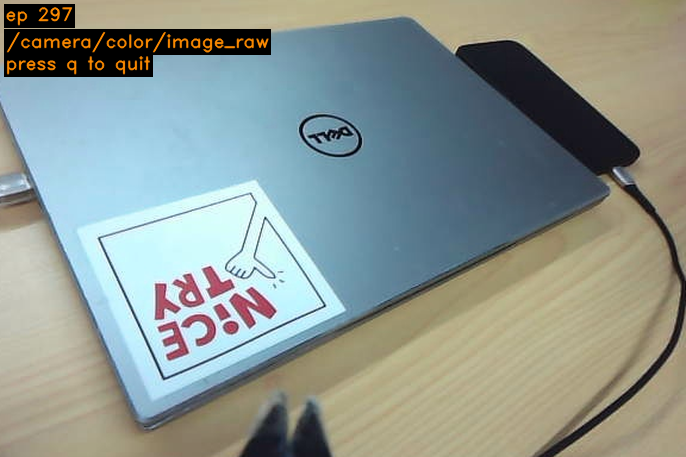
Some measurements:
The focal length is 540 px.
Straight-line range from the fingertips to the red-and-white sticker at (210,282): 15.5 cm.
